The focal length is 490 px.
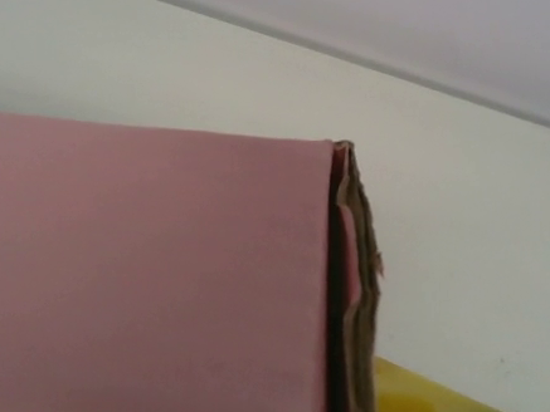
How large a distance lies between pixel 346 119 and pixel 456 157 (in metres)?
0.100

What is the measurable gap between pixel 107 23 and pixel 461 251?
34.8 cm

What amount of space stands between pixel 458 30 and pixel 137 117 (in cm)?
29.6

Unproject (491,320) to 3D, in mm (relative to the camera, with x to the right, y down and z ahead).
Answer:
(146, 77, 326)

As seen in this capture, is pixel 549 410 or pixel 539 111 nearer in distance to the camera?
pixel 549 410

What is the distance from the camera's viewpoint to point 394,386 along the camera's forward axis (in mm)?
75

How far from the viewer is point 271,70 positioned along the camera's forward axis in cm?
43.1

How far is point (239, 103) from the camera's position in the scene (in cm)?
39.9

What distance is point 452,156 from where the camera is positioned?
1.362 ft

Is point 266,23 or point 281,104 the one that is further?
point 266,23

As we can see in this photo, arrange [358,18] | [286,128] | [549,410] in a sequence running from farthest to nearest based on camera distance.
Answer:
[358,18], [286,128], [549,410]

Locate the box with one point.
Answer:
(110, 258)

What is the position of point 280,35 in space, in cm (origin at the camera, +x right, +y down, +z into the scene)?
(0.5, -16.9, 48.0)

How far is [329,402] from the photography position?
0.072 metres

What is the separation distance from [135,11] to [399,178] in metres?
0.279

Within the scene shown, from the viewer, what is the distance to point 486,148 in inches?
16.97

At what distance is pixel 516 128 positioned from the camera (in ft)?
1.505

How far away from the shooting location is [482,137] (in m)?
0.440
